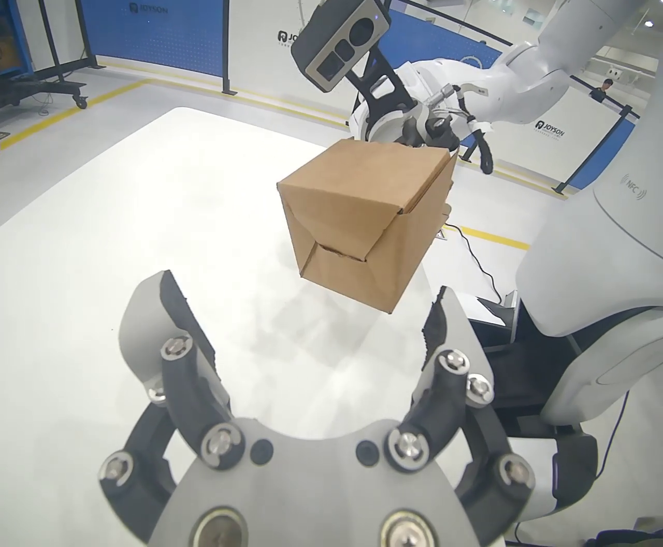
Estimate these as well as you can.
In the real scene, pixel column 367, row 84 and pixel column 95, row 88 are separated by 3.25m, point to point.
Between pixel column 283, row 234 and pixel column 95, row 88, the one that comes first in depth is pixel column 283, row 234.
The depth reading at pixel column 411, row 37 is 2.19m.
